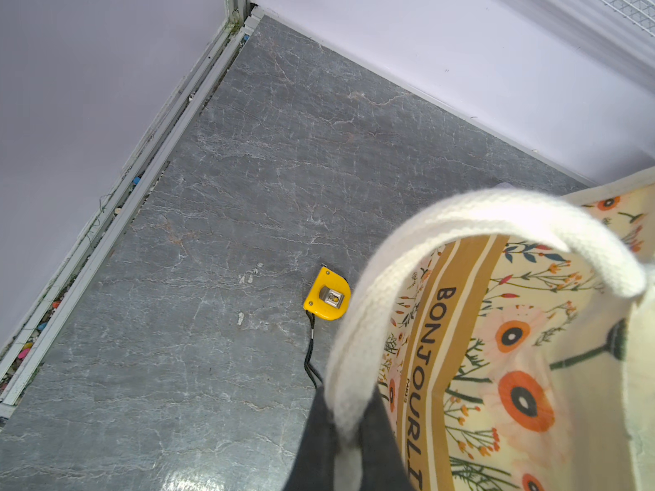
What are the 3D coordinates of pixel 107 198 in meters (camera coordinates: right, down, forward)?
(-0.306, -0.061, 0.407)

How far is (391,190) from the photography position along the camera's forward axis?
465 millimetres

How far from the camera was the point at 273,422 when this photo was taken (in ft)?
1.10

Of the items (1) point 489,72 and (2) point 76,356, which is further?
(1) point 489,72

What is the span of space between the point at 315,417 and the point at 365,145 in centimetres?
45.7

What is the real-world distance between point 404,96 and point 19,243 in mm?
586

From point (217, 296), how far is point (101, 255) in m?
0.15

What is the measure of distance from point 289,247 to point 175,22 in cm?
34.7

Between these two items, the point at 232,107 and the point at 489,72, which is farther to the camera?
the point at 489,72

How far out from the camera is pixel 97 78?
330 millimetres

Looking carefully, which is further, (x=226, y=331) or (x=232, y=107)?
(x=232, y=107)

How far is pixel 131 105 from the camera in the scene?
15.43 inches

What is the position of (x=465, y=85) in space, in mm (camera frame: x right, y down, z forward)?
(268, -290, 529)

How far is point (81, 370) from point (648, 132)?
936 mm

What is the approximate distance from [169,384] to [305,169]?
1.040 feet

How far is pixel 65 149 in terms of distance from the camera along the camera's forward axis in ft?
1.07

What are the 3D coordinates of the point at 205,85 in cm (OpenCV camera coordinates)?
(-19.4, -24.0, 45.7)

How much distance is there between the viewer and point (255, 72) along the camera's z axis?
47.4cm

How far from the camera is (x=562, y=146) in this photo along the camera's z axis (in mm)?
563

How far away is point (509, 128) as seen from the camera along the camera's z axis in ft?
1.85

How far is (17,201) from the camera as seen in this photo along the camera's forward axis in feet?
0.97
